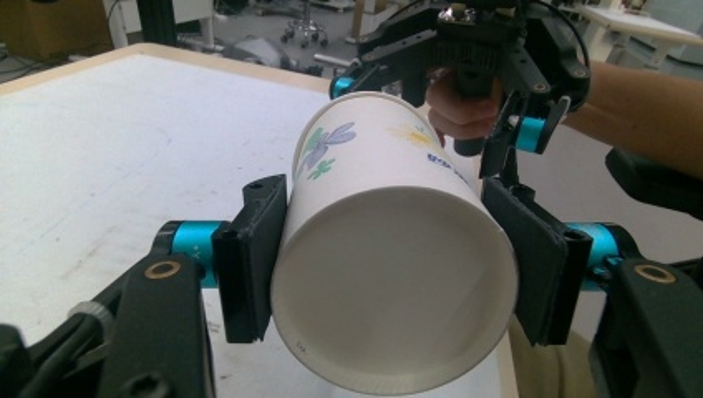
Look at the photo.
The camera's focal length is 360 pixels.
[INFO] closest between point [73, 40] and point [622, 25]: Point [73, 40].
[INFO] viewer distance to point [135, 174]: 30.1 cm.
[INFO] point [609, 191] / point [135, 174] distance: 173.9 cm.
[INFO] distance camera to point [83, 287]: 21.0 cm.
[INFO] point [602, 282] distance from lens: 6.9 cm.
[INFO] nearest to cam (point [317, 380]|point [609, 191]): Point [317, 380].
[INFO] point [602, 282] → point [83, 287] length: 25.2 cm.
